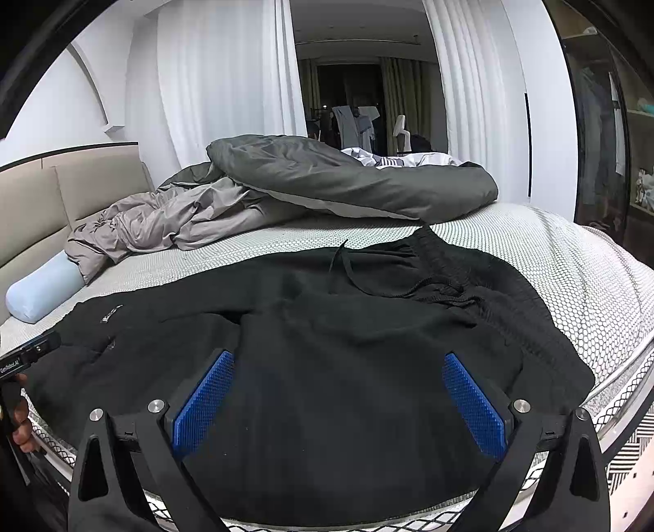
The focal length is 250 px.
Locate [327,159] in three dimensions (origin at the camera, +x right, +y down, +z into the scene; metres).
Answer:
(-0.019, -0.420, 0.826)

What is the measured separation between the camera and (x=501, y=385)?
0.437ft

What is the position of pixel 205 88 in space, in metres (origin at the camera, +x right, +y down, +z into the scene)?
(-1.044, -1.546, 1.418)

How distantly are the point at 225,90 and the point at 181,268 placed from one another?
1.76 metres

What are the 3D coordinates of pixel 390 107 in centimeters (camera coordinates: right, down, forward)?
(102.4, -298.5, 358.2)

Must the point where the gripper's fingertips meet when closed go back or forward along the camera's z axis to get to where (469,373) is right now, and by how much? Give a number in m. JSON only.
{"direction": "back", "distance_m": 0.044}

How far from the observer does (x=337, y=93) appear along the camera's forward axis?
343.7cm

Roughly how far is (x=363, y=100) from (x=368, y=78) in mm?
482

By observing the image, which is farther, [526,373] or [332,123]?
[332,123]

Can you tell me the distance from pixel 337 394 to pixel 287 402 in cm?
3.4

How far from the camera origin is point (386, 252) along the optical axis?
0.41 m

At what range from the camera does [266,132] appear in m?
1.66

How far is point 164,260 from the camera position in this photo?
2.187 feet

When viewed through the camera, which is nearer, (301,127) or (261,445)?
(261,445)

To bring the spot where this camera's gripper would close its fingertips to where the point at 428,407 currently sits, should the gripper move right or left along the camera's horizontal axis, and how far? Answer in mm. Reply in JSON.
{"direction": "right", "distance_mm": 61}

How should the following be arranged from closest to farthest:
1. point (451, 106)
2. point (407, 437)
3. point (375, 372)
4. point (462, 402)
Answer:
1. point (462, 402)
2. point (407, 437)
3. point (375, 372)
4. point (451, 106)

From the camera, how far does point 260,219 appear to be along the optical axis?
0.79 metres

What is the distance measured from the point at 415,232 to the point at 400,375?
12.22 inches

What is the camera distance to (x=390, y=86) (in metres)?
3.40

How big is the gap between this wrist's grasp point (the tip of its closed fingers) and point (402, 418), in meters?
0.07

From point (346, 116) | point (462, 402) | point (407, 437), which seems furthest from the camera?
point (346, 116)

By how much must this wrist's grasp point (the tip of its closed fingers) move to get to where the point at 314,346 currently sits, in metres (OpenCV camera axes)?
(-0.015, 0.019, 0.068)

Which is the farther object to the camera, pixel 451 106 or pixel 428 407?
pixel 451 106

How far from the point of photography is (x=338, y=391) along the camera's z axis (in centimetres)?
15.8

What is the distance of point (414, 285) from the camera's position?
295 mm

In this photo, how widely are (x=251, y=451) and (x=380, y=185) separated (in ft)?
2.03

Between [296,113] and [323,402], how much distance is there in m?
2.00
